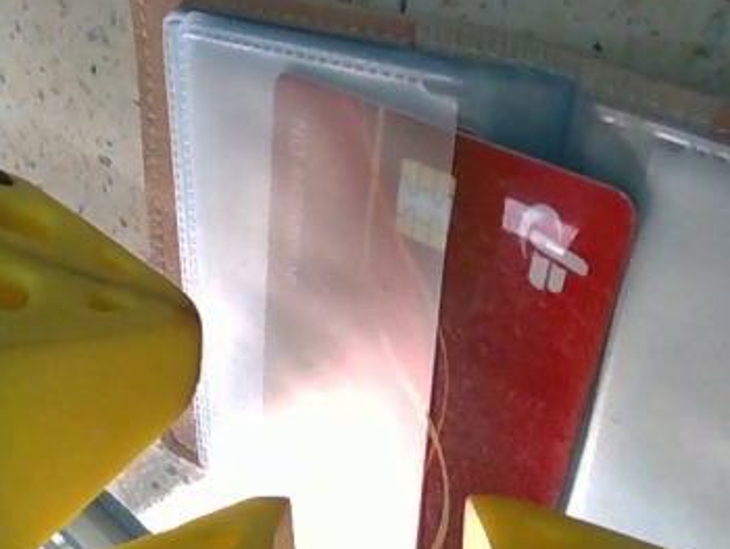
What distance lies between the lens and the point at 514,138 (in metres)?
0.095

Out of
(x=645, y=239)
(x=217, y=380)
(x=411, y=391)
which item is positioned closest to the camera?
(x=645, y=239)

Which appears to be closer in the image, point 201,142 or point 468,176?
point 468,176

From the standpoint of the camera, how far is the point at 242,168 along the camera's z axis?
0.125 meters

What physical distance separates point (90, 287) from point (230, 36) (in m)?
0.042

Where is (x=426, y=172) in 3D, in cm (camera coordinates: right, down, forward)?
(0.8, -1.3, 10.3)

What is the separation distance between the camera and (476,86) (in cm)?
9.5

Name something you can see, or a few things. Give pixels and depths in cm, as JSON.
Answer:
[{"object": "red card", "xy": [530, 330], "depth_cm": 10.1}]

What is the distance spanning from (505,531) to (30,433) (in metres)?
0.052

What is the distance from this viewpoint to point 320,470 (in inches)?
5.55

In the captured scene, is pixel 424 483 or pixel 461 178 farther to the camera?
pixel 424 483

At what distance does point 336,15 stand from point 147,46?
0.151ft

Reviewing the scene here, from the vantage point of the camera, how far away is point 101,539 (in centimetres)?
25.7

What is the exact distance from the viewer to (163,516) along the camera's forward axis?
0.221m

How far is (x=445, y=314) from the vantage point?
110 mm

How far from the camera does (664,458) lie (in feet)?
0.318

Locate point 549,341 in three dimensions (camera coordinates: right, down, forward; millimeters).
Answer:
(23, 8, 100)
